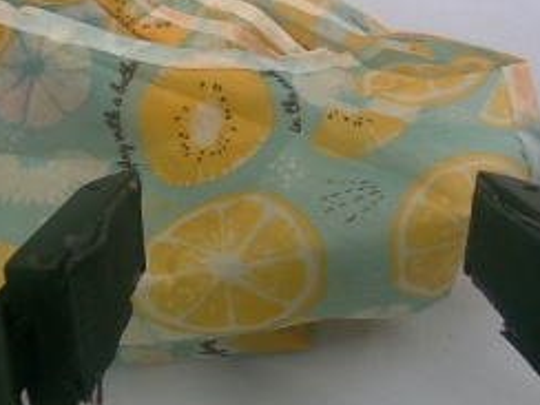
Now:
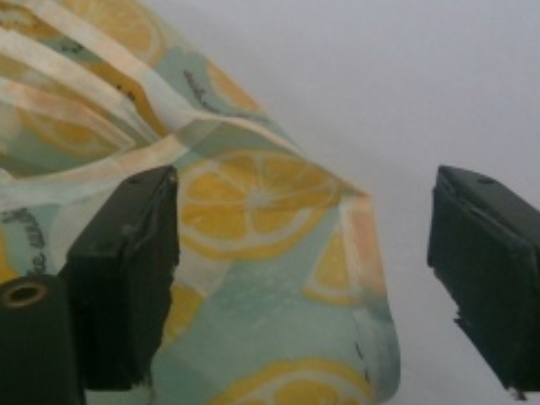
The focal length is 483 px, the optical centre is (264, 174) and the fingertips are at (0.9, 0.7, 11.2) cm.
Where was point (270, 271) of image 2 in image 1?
[452, 109]
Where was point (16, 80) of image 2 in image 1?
[226, 22]
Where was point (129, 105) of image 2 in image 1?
[300, 49]
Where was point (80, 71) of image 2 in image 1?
[269, 21]
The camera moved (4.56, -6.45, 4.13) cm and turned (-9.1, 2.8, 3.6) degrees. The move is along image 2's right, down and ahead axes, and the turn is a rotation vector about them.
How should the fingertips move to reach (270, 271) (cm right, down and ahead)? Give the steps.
Same point in image 1: (452, 109)
Lens distortion: small
Without the rotation = (452, 109) rotated by (9.1, -2.8, -3.6) degrees = (425, 19)
Disparity in y = 19 − 271 = -252 px
Pixels from centre = 19 − 174 = -155 px
Depth = (focal length × move down − pixels from centre × move ahead) / disparity = (483 × (-6.45) − (-155) × 4.13) / (-252) = (-3115.35 − (-640.15)) / (-252) = -2475.2 / (-252) = 9.8 cm
Right of the camera = (x − centre x) × depth / focal length = (270 − 264) × 9.8 / 483 = 0.1 cm
Down from the camera = (y − centre y) × depth / focal length = (271 − 174) × 9.8 / 483 = 2.0 cm
Offset = (right, down, depth) − fingertips = (0.1, 2.0, 9.8) − (0.9, 0.7, 11.2) = (-0.8, 1.3, -1.4) cm
If I closed now, would that point be between the fingertips? yes
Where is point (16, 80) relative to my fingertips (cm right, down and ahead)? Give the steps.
Same point in image 1: (226, 22)
Lens distortion: small
Without the rotation = (226, 22) rotated by (9.1, -2.8, -3.6) degrees = (186, -65)
Disparity in x = 186 − 16 = 170 px
Pixels from centre = 186 − 264 = -78 px
Depth = (focal length × move right − pixels from centre × move ahead) / disparity = (483 × 4.56 − (-78) × 4.13) / 170 = (2202.48 − (-322.14)) / 170 = 2524.62 / 170 = 14.9 cm
Right of the camera = (x − centre x) × depth / focal length = (16 − 264) × 14.9 / 483 = -7.7 cm
Down from the camera = (y − centre y) × depth / focal length = (80 − 174) × 14.9 / 483 = -2.9 cm
Offset = (right, down, depth) − fingertips = (-7.7, -2.9, 14.9) − (0.9, 0.7, 11.2) = (-8.6, -3.6, 3.7) cm
If I closed now, would that point be between the fingertips? no
